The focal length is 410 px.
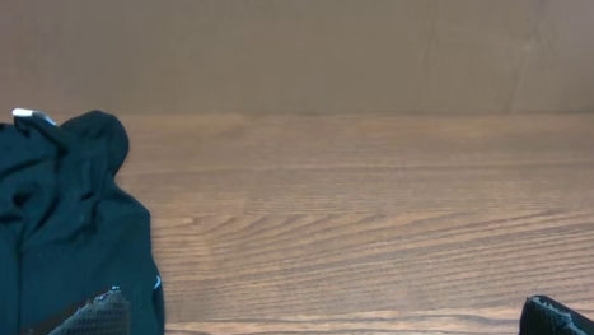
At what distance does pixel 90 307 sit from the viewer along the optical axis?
8.5cm

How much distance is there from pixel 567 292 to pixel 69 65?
624 mm

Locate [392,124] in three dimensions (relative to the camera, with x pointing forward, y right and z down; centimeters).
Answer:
(59.2, 13.9, -6.3)

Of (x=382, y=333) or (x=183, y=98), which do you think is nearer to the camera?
(x=382, y=333)

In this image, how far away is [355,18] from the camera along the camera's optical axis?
0.539 meters

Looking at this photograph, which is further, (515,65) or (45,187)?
(515,65)

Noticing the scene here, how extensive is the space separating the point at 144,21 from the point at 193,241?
0.317 meters

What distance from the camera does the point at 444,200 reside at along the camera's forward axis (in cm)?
42.6

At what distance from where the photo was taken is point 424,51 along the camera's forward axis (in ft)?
1.860

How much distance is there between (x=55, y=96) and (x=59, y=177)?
10.43 inches

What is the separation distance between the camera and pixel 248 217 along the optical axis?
1.330ft

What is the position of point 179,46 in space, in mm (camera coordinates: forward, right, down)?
(556, -153, -160)

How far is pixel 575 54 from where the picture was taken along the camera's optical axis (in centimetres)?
57.4

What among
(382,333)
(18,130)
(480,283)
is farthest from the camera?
(18,130)

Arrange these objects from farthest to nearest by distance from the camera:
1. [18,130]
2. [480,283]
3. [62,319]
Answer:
[18,130]
[480,283]
[62,319]

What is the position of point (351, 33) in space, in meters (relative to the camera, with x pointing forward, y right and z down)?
(0.551, 0.074, -0.180)

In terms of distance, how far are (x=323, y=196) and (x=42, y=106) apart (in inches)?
17.09

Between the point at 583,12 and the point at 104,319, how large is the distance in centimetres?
67.6

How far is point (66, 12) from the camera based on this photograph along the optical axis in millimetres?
530

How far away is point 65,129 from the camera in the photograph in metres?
0.525

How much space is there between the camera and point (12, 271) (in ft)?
0.920

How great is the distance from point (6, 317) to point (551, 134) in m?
0.634

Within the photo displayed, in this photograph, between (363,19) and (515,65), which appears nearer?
(363,19)
